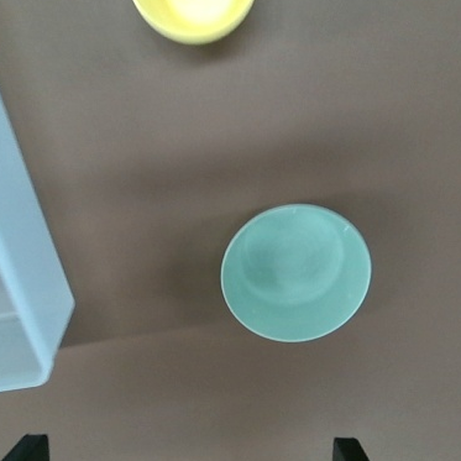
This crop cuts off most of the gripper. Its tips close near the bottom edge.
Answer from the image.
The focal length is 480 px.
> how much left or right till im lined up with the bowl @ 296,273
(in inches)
Right 3.0 inches.
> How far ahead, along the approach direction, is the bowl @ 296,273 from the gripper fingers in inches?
10.9 inches.
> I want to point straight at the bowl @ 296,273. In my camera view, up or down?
Up.
